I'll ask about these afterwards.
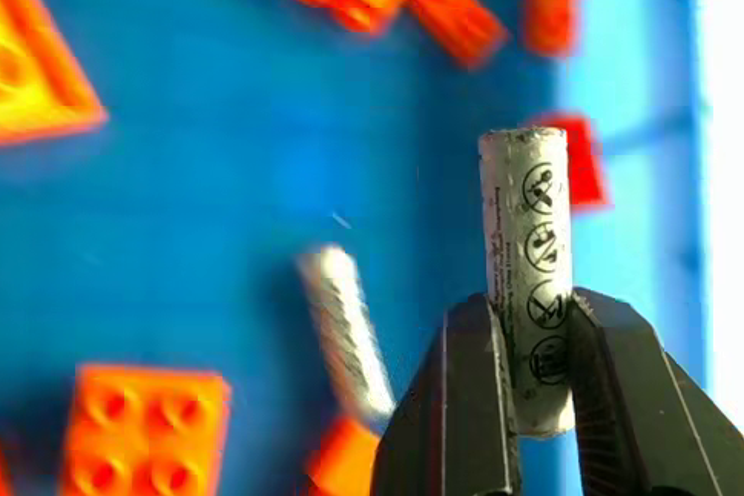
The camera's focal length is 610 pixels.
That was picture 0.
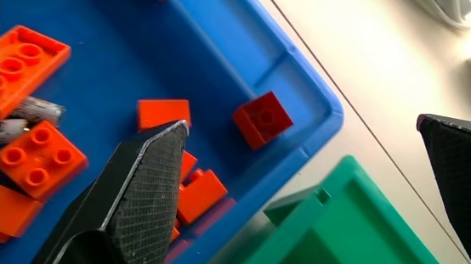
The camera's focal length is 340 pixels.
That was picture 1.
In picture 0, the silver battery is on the right.
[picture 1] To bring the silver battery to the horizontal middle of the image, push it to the right.
